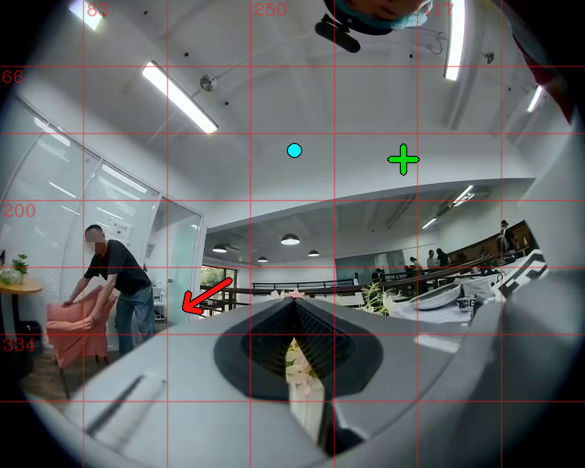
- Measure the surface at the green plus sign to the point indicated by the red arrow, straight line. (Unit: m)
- 4.43 meters
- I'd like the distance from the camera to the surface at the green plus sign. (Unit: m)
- Depth: 1.64 meters.
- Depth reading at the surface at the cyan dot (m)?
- It's 2.45 meters away.
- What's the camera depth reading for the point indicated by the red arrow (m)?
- Close to 1.94 meters.
